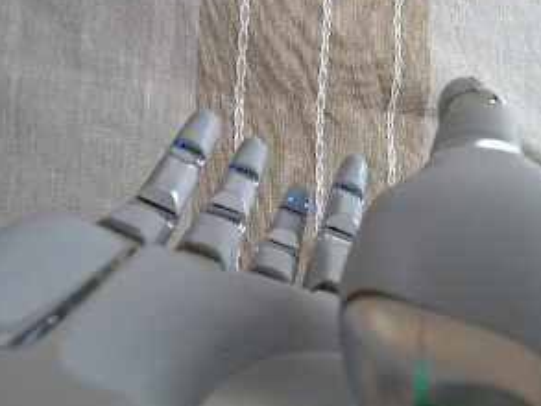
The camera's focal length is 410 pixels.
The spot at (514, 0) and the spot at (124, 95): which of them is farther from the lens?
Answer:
the spot at (514, 0)
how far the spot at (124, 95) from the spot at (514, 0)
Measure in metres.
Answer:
0.593 meters
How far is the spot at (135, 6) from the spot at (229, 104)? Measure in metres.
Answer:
0.148 meters
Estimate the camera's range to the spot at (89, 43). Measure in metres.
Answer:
0.490 meters
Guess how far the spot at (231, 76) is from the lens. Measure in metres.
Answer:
0.518 meters
